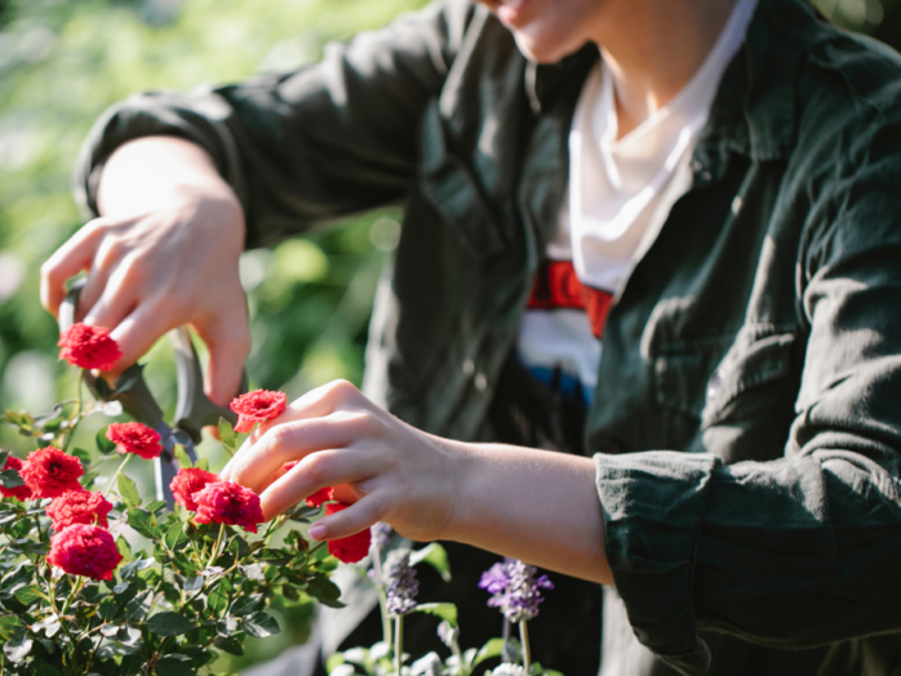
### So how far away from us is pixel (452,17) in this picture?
1.162 metres

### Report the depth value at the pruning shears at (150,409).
0.820 metres

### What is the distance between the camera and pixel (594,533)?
0.732 metres

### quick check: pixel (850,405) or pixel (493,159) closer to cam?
pixel (850,405)

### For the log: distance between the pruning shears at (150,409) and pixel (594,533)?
0.291 metres

